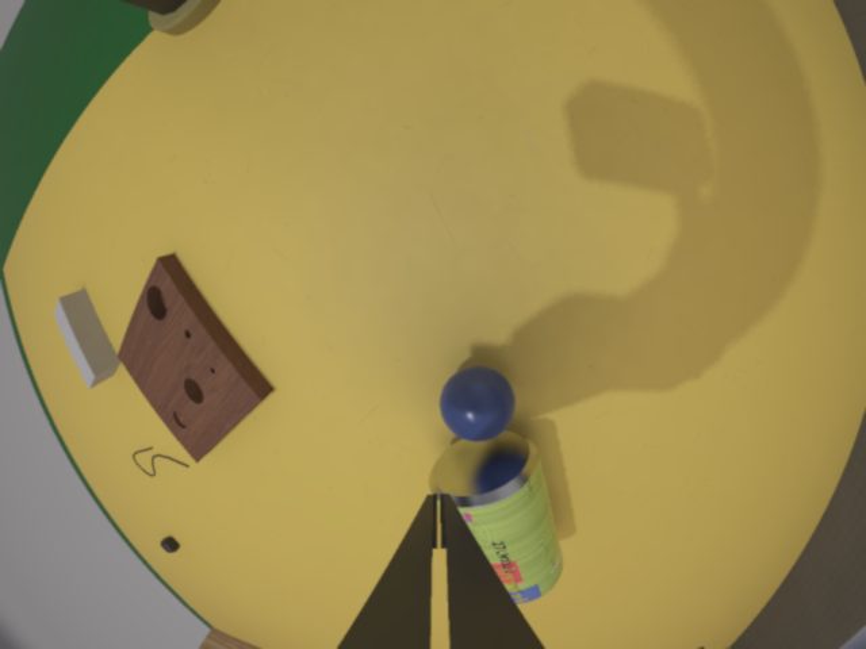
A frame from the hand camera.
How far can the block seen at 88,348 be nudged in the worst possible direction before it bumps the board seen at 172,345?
3.6 cm.
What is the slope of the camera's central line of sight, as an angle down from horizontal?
69°.
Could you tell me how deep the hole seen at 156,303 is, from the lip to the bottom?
1.7 cm.
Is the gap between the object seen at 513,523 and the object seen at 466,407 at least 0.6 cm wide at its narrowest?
Yes.
